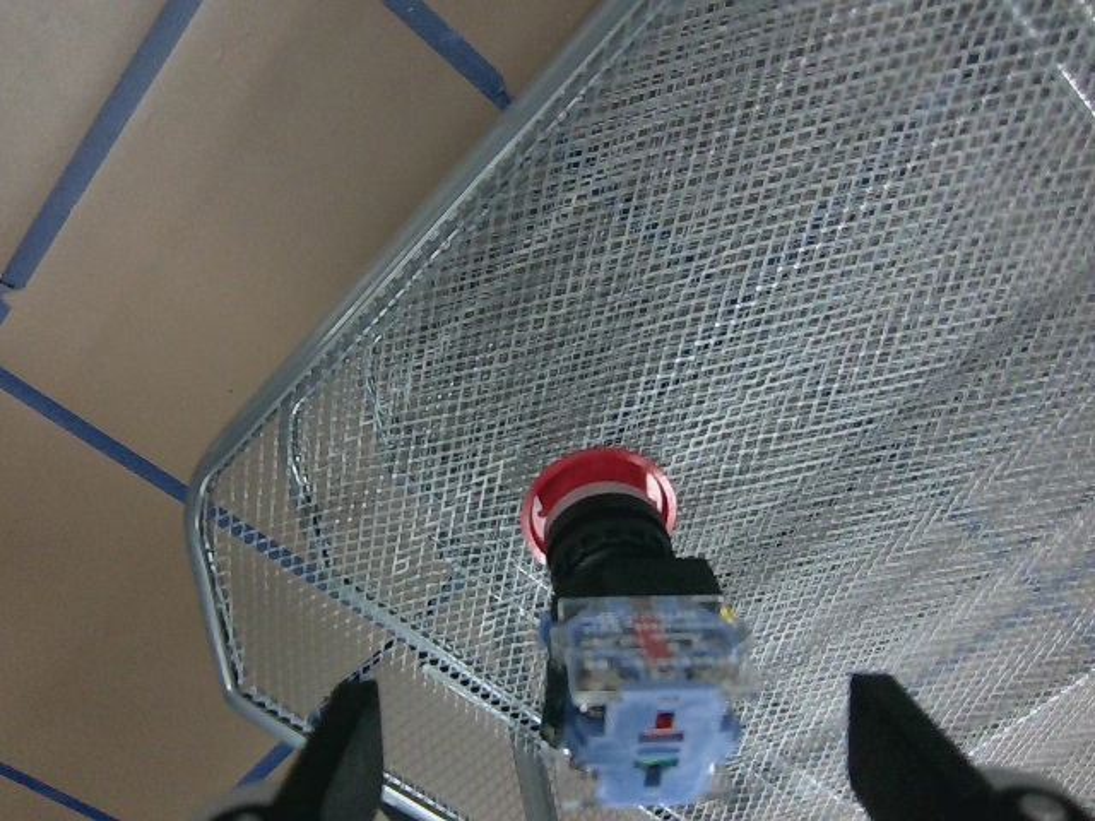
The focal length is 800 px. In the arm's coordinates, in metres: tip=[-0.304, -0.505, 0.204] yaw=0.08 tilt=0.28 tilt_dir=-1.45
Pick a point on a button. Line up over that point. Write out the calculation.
Button: pixel (630, 659)
Where the gripper would land: (609, 696)
Offset right in the picture ≈ 0.005 m
Offset up in the picture ≈ 0.009 m
Picture right, in the arm's axes = (cos(yaw), sin(yaw)) = (cos(0.08), sin(0.08)) = (0.997, 0.080)
Picture up, in the arm's axes = (-sin(yaw), cos(yaw)) = (-0.080, 0.997)
Move = offset right * picture right + offset up * picture up = 0.005 * (0.997, 0.080) + 0.009 * (-0.080, 0.997) = (0.004, 0.009) m
New position = tip + move = (-0.304, -0.505) + (0.004, 0.009) = (-0.300, -0.496) m
Distance to move = sqrt(0.004^2 + 0.009^2) = 0.010 m
Lined up to begin with (within 0.02 m)? 0.010 < 0.02, so yes
